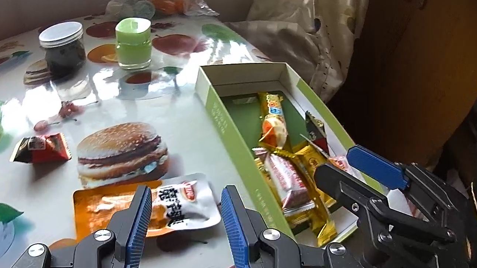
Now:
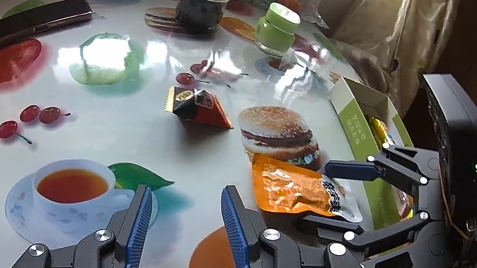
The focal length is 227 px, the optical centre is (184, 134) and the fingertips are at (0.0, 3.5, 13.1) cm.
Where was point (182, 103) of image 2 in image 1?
[20, 152]
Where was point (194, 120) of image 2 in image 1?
[34, 162]
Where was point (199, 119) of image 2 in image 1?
[37, 160]
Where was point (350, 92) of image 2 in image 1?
[207, 80]
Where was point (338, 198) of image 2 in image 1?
[180, 206]
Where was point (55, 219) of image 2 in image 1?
out of view
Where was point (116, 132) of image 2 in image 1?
out of view
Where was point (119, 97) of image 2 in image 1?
out of view
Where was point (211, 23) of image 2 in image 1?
[75, 60]
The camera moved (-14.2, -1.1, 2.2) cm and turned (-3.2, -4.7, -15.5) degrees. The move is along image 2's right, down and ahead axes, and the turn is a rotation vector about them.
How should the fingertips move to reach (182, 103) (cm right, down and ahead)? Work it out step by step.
Same point in image 1: (20, 152)
Lens distortion: too large to triangulate
Depth ≈ 17.0 cm
Right of the camera = (x - centre x) · depth / focal length = (182 - 184) · 17.0 / 227 = -0.1 cm
Down from the camera = (y - centre y) · depth / focal length = (103 - 134) · 17.0 / 227 = -2.3 cm
Offset = (right, down, depth) - fingertips = (-0.1, -2.3, 17.0) - (0.0, 3.5, 13.1) = (-0.1, -5.8, 3.9) cm
Between the fingers? no
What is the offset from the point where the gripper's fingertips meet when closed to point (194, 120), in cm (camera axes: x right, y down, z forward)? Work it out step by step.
Same point in image 1: (34, 162)
Lens distortion: too large to triangulate
Depth ≈ 18.0 cm
Right of the camera = (x - centre x) · depth / focal length = (194 - 184) · 18.0 / 227 = 0.8 cm
Down from the camera = (y - centre y) · depth / focal length = (120 - 134) · 18.0 / 227 = -1.1 cm
Offset = (right, down, depth) - fingertips = (0.8, -1.1, 18.0) - (0.0, 3.5, 13.1) = (0.8, -4.6, 4.9) cm
Between the fingers? no
